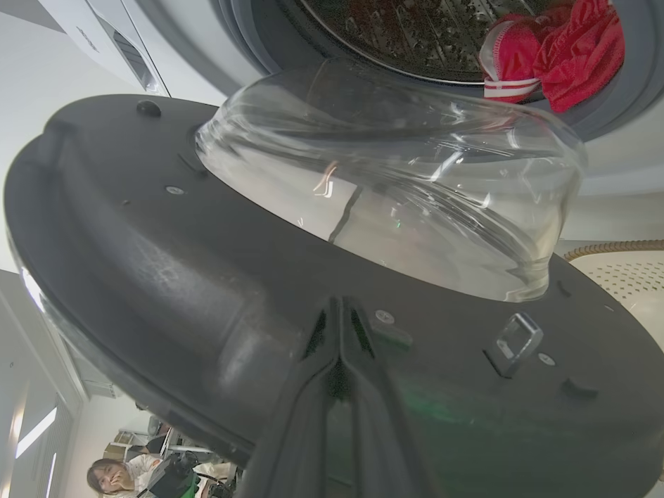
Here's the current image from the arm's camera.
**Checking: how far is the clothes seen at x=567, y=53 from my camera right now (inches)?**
11.6 in.

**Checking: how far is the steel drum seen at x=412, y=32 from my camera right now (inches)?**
17.1 in.

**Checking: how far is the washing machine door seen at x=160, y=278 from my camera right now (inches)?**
4.5 in.

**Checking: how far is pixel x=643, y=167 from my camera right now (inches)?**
12.1 in.

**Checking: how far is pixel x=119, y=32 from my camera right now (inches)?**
12.8 in.

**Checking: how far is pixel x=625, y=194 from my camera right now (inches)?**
14.7 in.

